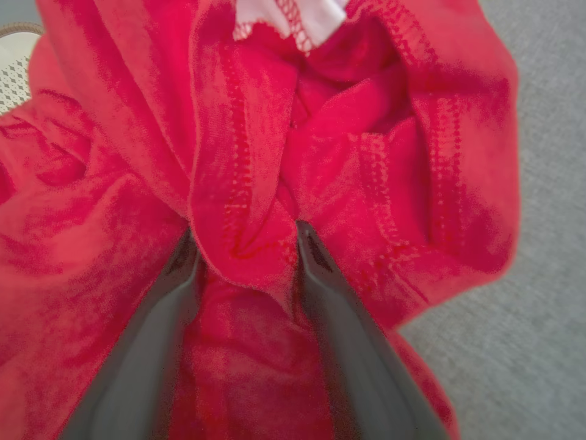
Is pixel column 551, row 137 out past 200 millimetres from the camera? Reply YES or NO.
NO
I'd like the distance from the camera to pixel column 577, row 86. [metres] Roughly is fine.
0.10 metres
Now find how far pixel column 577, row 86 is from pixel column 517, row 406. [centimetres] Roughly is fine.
9 centimetres
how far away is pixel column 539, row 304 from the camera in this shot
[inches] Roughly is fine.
3 inches
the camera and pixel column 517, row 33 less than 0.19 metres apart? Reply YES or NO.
YES
